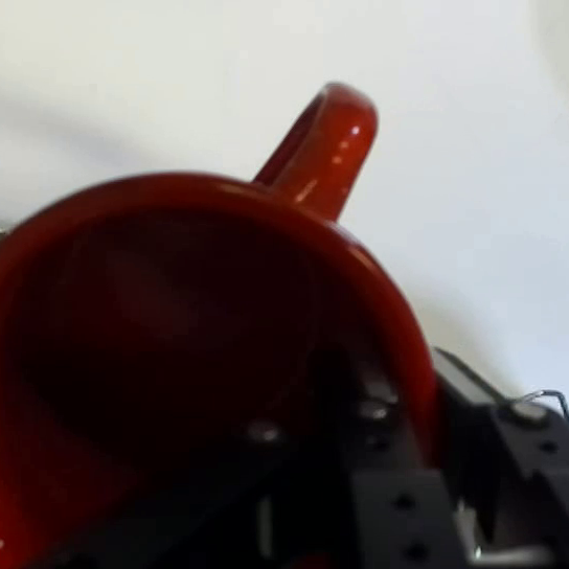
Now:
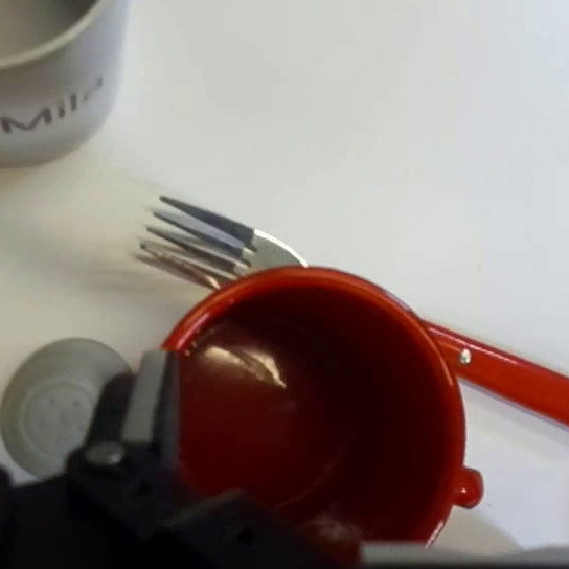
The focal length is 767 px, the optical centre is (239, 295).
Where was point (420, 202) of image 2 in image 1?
[106, 133]
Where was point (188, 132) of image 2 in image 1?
out of view
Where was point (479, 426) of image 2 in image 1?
hidden
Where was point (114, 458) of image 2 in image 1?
on the gripper
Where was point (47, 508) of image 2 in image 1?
on the gripper
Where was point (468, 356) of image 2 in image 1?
hidden
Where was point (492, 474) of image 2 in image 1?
hidden
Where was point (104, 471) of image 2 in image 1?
on the gripper
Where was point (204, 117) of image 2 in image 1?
out of view
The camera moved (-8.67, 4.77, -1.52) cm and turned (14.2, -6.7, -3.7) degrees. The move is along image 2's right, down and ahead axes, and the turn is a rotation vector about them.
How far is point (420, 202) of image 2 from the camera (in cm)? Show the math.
Same point in image 1: (106, 133)
Lens distortion: small
With the camera's turn undone = (106, 133) rotated by (-14.2, 6.7, 3.7) degrees = (203, 321)
Shift in x = 203 − 420 = -217 px
Pixels from centre = 203 − 239 = -36 px
Depth = (focal length × move right − pixels from centre × move ahead) / shift = (767 × (-8.67) − (-36) × (-1.52)) / (-217) = (-6649.89 − 54.72) / (-217) = -6704.61 / (-217) = 30.9 cm
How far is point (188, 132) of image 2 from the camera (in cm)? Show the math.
Same point in image 1: out of view, so can't triangulate
Depth by eye ≈ 29.8 cm
